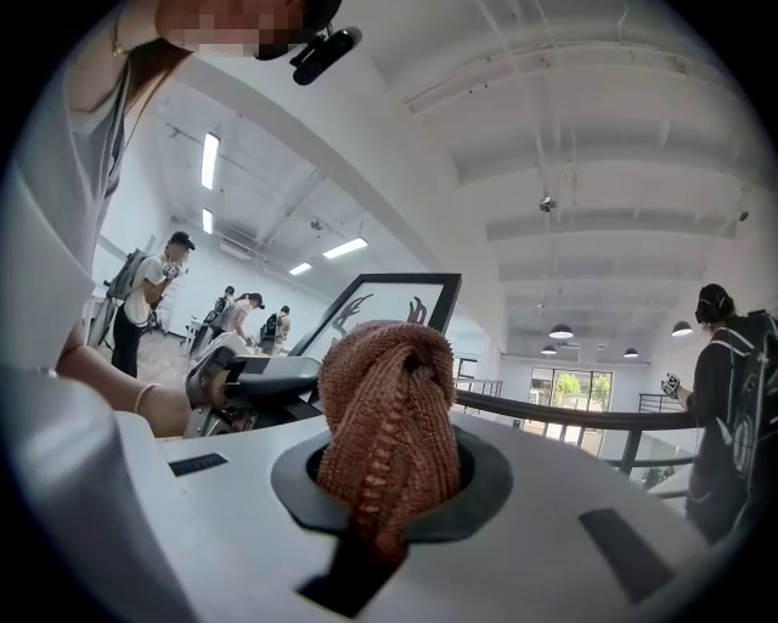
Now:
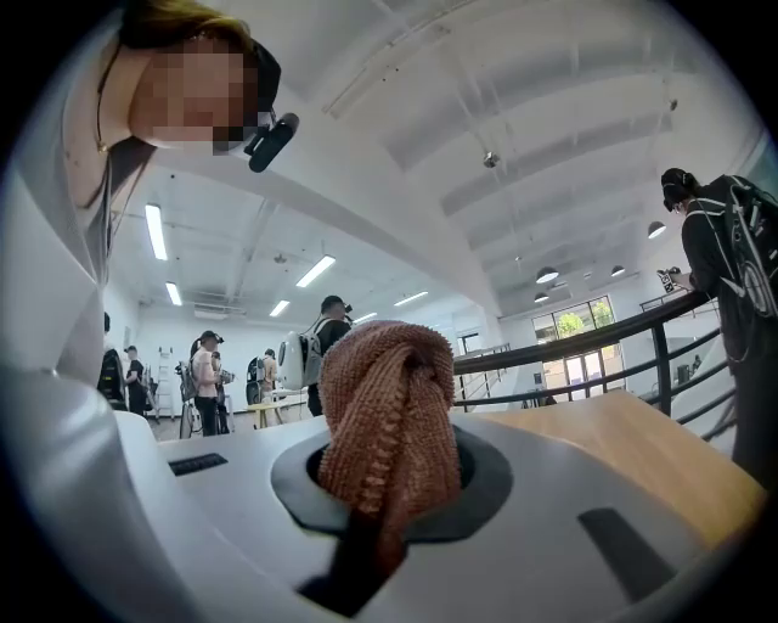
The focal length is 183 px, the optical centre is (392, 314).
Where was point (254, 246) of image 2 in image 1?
[296, 205]
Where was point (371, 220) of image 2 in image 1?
[410, 224]
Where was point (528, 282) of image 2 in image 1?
[541, 332]
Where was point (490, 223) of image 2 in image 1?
[526, 262]
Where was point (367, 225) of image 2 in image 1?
[405, 227]
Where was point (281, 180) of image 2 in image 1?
[338, 158]
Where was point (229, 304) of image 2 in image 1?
[255, 248]
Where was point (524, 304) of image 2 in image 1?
[531, 350]
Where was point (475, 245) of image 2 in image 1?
[505, 278]
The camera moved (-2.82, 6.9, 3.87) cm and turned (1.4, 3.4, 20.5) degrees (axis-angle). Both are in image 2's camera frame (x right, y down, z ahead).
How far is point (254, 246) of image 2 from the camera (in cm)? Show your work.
Same point in image 1: (296, 205)
Lens distortion: too large to triangulate
Depth ≈ 314.1 cm
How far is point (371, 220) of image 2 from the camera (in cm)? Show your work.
Same point in image 1: (410, 224)
Lens distortion: small
With the camera's turn undone = (410, 224) rotated by (-1.4, -3.4, -20.5) degrees = (368, 231)
Disparity in y = 231 − 220 = 11 px
Pixels from centre = 231 − 314 = -83 px
Depth = (focal length × move down − pixels from centre × move ahead) ÷ disparity = (183 × 6.9 − (-83) × 3.87) ÷ 11 = (1262.7 − (-321.21)) ÷ 11 = 1583.91 ÷ 11 = 144.0 cm
